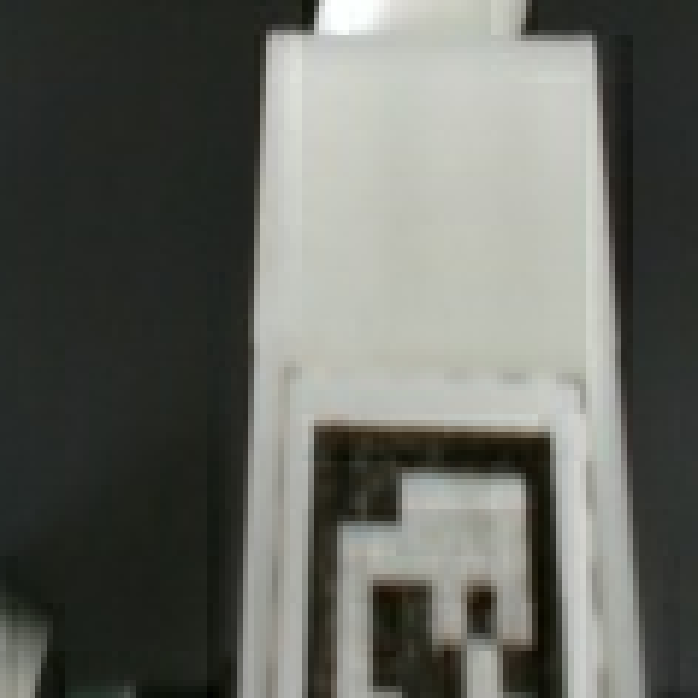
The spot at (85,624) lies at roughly 8.5 inches from the camera.
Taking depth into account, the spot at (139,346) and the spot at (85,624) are 1.5 inches apart.
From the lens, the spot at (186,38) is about 9.0 inches away.
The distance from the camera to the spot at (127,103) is 8.9 inches.
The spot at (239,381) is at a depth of 8.7 inches.
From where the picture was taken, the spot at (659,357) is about 8.8 inches away.
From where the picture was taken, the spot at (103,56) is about 9.0 inches away.
